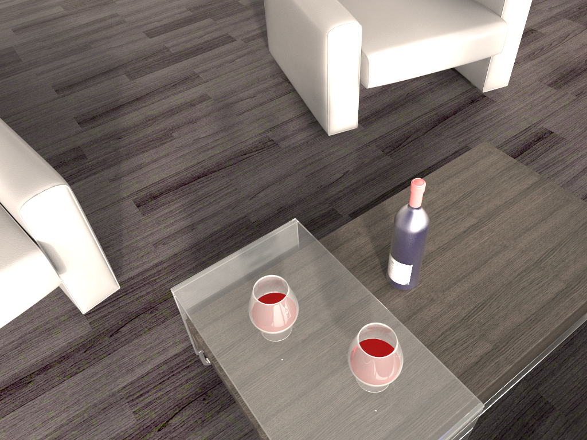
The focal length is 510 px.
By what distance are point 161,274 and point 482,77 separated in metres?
1.68

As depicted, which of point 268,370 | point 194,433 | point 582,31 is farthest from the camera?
point 582,31

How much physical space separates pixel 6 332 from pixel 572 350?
5.79ft

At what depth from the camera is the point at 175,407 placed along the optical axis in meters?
1.45

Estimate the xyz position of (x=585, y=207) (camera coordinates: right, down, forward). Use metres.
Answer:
(0.90, 0.02, 1.57)

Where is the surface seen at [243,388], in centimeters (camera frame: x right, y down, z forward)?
(-11, 41, 111)

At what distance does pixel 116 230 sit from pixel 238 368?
1006 mm

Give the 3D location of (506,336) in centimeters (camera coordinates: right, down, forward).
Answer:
(54, 34, 128)

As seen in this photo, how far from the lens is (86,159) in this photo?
7.39ft

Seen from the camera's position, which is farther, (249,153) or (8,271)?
(249,153)

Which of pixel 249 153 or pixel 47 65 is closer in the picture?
pixel 249 153

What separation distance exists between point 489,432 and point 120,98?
2179mm

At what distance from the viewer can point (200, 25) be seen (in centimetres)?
310

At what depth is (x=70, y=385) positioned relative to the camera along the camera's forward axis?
1.51m

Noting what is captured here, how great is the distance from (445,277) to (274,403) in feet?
1.99

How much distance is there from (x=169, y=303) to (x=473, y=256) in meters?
0.98

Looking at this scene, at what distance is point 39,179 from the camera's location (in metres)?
1.36

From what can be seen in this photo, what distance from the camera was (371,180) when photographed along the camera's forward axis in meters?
2.06

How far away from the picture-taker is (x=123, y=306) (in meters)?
1.70

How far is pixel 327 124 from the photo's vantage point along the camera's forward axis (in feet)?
7.20

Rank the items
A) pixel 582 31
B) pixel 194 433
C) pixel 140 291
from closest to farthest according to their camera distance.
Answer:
pixel 194 433
pixel 140 291
pixel 582 31

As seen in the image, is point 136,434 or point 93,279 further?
point 93,279

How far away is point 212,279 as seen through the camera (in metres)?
1.32
